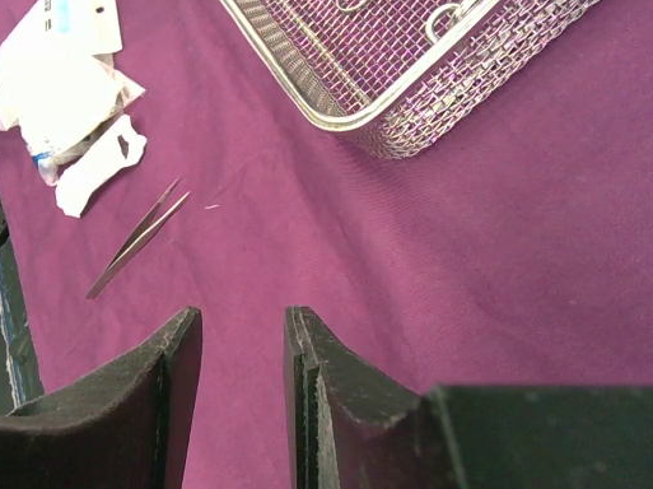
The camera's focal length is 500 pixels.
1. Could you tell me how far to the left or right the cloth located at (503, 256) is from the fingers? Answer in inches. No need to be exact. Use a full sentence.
In the left-right direction, the cloth located at (503, 256) is displaced from the claw by 5 inches right.
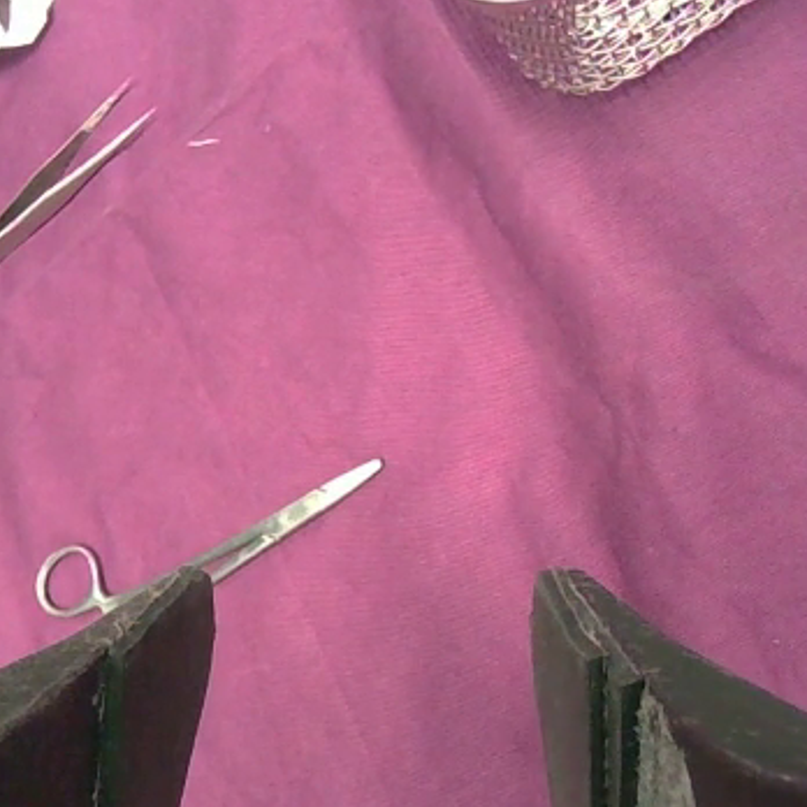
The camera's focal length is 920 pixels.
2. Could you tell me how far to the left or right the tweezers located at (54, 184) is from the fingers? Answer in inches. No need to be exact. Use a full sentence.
In the left-right direction, the tweezers located at (54, 184) are displaced from the claw by 5 inches left.
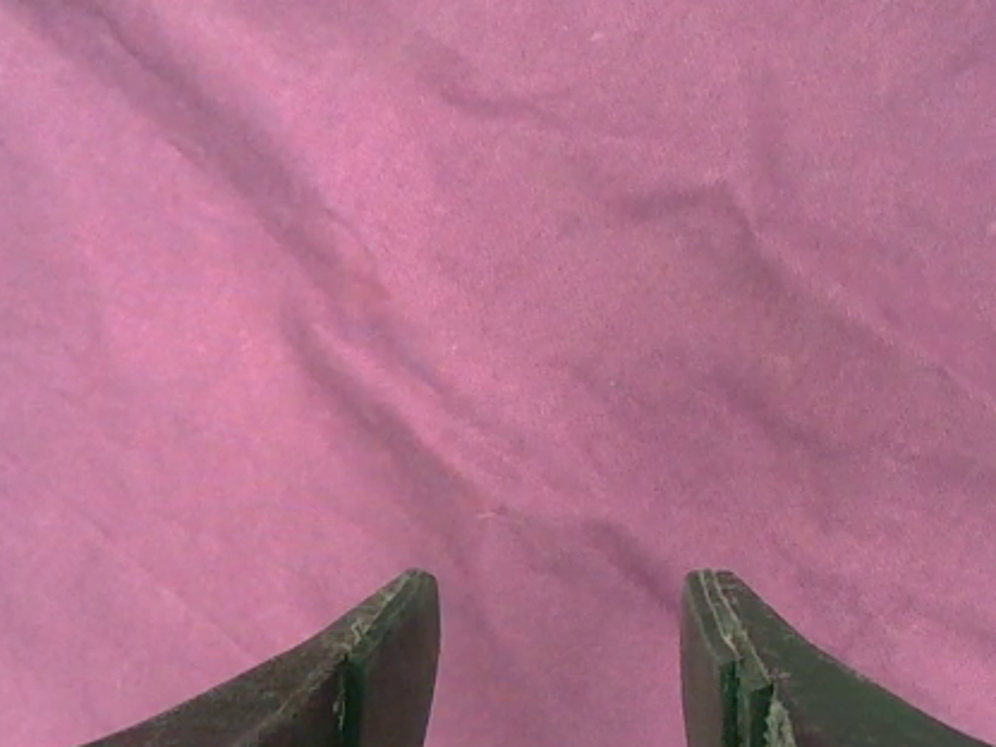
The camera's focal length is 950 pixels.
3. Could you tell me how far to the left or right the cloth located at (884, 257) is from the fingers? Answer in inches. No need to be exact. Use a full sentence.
In the left-right direction, the cloth located at (884, 257) is displaced from the claw by 3 inches right.
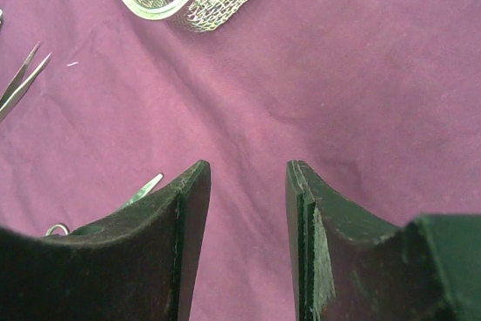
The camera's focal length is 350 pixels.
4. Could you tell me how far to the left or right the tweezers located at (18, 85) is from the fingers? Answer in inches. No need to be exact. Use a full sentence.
In the left-right direction, the tweezers located at (18, 85) are displaced from the claw by 9 inches left.
